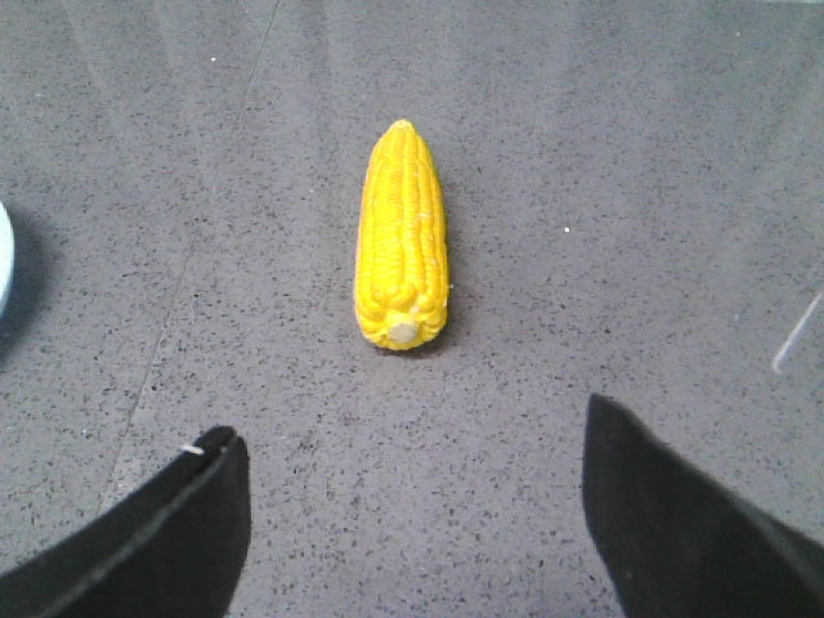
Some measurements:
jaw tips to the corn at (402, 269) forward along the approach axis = 18.6 centimeters
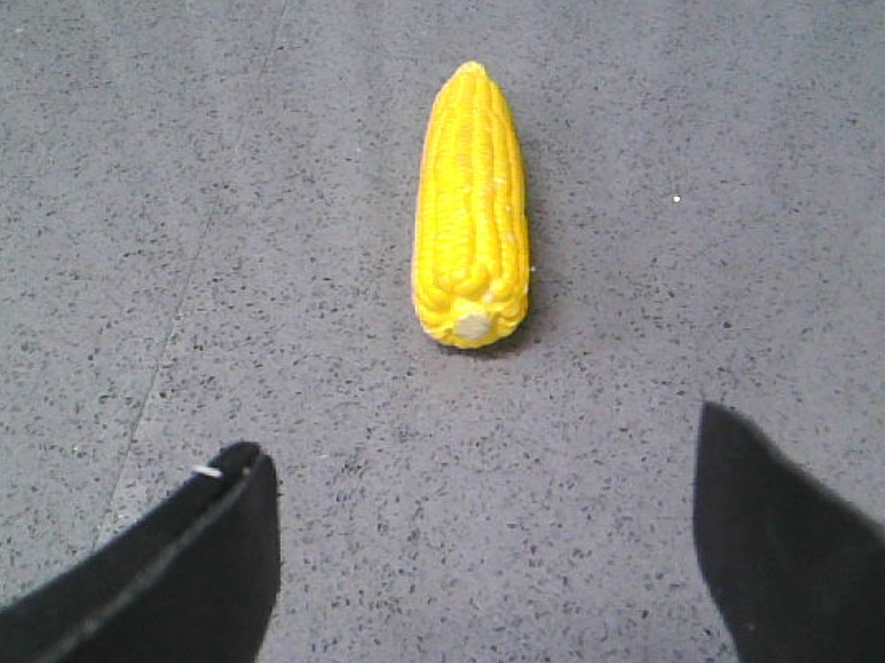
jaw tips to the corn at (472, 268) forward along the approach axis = 18.0 centimeters
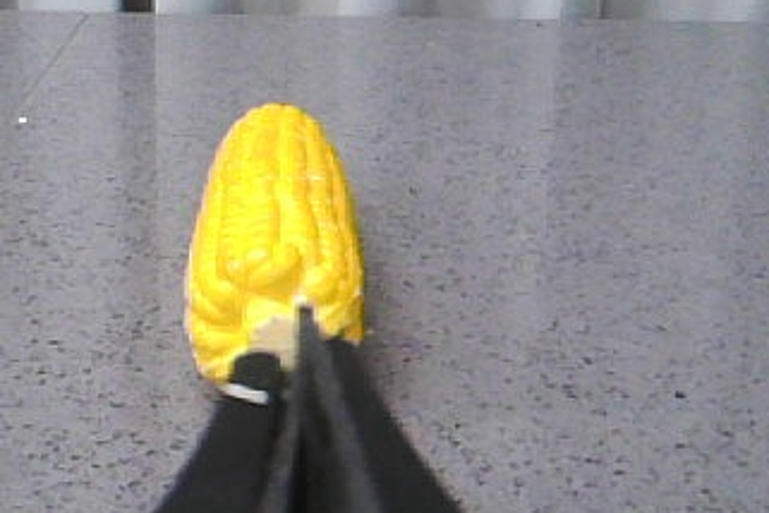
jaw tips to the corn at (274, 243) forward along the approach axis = 16.8 centimeters
